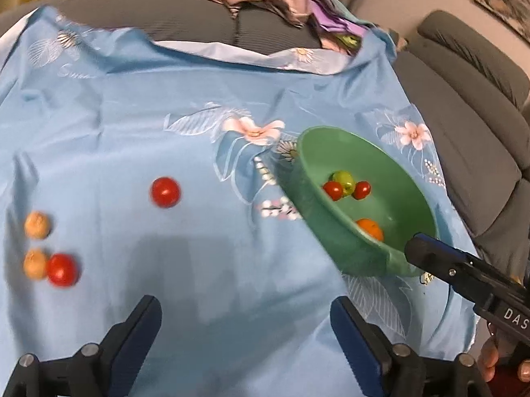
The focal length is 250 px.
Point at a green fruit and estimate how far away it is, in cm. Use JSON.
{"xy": [341, 177], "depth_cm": 32.5}
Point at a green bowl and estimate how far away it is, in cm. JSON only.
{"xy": [395, 204], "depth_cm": 32.1}
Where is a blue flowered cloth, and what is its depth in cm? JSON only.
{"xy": [70, 116], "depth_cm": 23.7}
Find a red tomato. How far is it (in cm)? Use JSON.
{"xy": [61, 267], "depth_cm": 15.6}
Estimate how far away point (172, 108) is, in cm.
34.0
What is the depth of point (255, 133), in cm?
33.7
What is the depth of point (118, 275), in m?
0.190
